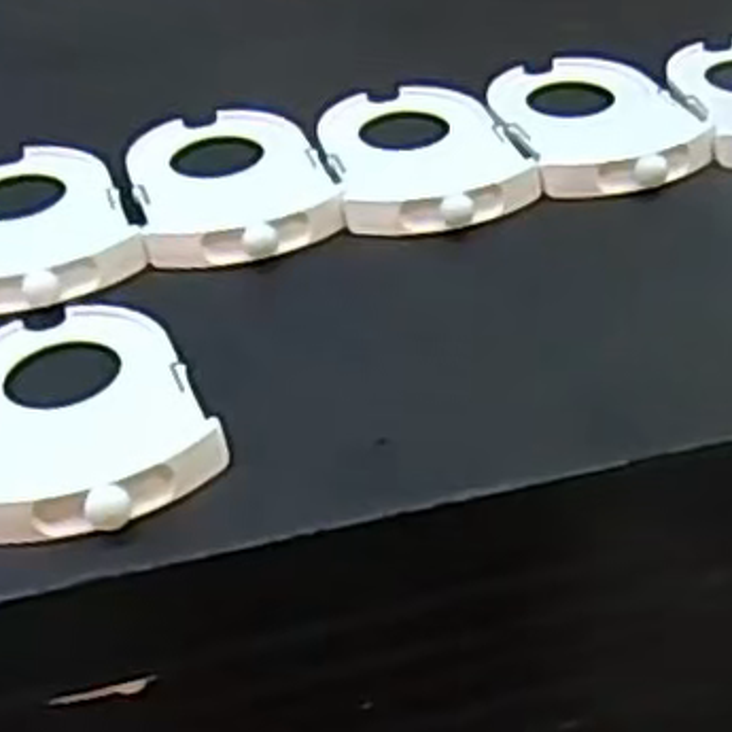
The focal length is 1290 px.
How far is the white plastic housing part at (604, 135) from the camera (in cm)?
41.6
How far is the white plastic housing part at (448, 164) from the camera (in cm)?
40.3
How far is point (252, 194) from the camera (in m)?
0.388
